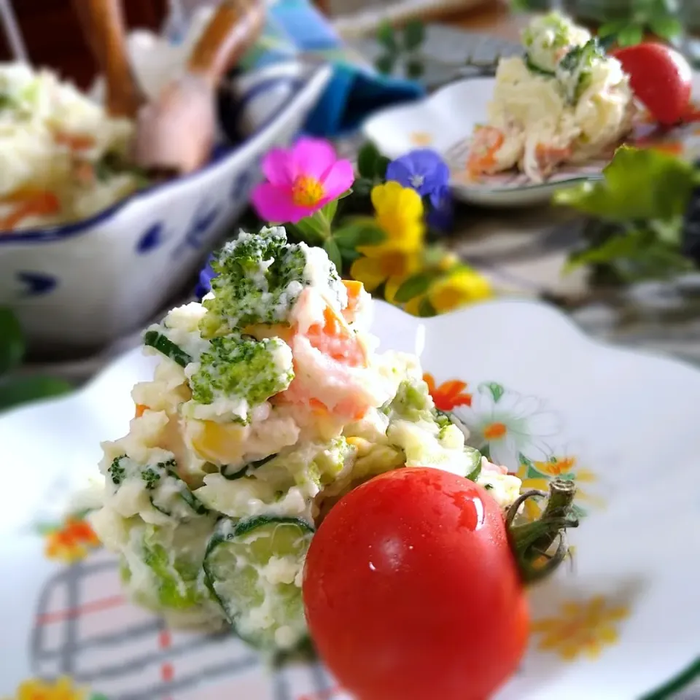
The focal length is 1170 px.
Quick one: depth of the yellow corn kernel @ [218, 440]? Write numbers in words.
Nineteen centimetres.
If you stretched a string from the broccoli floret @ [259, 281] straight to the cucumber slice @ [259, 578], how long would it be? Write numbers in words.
Five centimetres.
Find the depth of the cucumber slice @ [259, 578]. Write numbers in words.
Nineteen centimetres.
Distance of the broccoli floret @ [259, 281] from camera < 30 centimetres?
Yes.
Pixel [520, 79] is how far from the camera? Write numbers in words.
Twenty centimetres.
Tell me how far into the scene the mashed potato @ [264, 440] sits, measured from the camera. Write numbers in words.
Nineteen centimetres.
